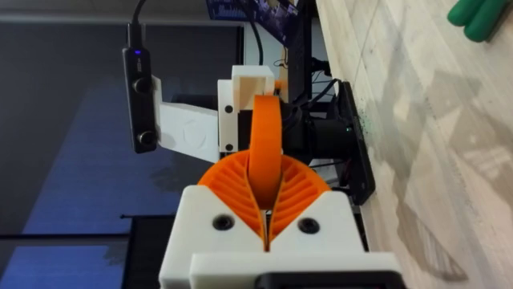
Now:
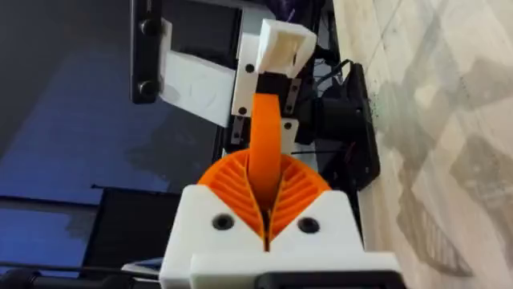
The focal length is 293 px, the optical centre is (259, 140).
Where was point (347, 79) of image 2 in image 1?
[338, 98]
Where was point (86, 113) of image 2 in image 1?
[109, 147]
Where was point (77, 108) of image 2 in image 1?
[99, 144]
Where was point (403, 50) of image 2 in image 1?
[380, 69]
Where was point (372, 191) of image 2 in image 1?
[371, 206]
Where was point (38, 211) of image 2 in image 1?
[75, 246]
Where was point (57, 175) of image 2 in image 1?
[88, 209]
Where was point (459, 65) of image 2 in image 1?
[424, 87]
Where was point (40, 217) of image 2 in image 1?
[77, 251]
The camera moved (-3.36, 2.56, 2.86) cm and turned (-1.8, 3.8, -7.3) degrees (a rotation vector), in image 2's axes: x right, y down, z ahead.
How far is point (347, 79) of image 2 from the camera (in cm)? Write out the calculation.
In image 1: (338, 98)
Lens distortion: small
With the camera's turn undone = (338, 98) rotated by (1.8, -3.8, 7.3) degrees = (323, 98)
Shift in x = 323 - 347 = -24 px
Pixels from centre = 323 - 259 = 64 px
Depth = (focal length · move right - pixels from centre · move ahead) / shift = (293 · (-3.36) - 64 · 2.86) / (-24) = (-984.48 - 183.04) / (-24) = -1167.52 / (-24) = 48.6 cm
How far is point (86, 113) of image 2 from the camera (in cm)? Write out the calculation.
In image 1: (109, 147)
Lens distortion: small
With the camera's turn undone = (109, 147) rotated by (1.8, -3.8, 7.3) degrees = (84, 117)
Shift in y = 117 - 113 = 4 px, too small to triangulate
Depth by eye ≈ 228.1 cm
